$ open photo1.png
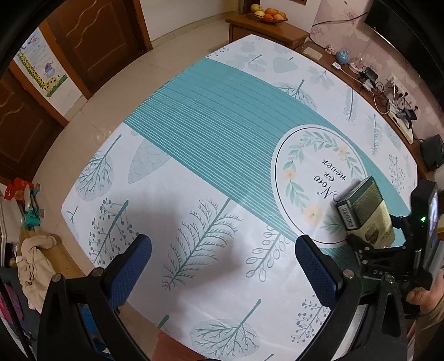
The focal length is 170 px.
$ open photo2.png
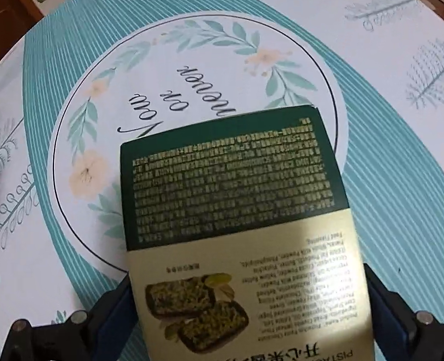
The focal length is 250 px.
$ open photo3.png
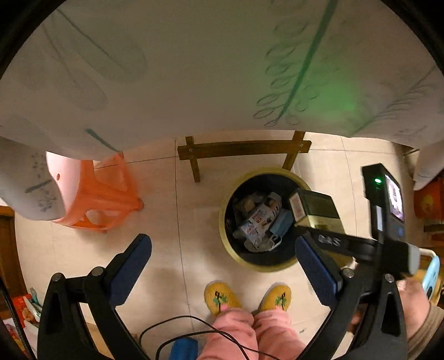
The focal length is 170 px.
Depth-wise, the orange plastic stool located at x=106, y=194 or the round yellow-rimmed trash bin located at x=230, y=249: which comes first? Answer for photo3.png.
The round yellow-rimmed trash bin is the nearer one.
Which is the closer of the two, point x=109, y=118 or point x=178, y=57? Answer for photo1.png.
It looks like point x=109, y=118 is nearer.
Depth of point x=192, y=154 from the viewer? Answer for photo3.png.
I'd say 49.1 centimeters.
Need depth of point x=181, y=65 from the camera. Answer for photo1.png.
Somewhere near 119.5 centimeters.
